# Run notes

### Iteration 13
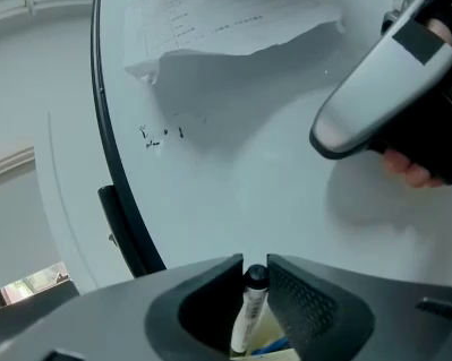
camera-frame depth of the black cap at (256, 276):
0.11 meters
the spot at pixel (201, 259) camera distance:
0.15 meters

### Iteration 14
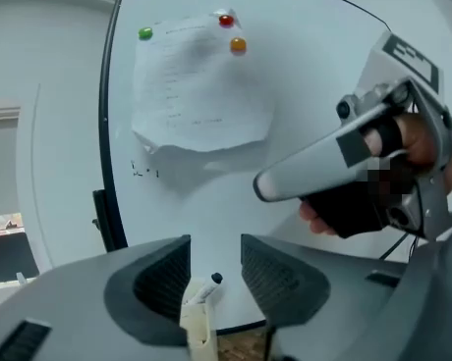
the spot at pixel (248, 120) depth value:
0.20 meters
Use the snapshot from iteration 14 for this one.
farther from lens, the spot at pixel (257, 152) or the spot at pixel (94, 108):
the spot at pixel (94, 108)
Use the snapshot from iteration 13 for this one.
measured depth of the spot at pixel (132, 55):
0.12 meters
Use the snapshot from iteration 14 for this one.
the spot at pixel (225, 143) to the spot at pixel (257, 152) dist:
0.06 meters
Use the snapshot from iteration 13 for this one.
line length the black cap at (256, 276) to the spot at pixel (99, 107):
0.23 meters
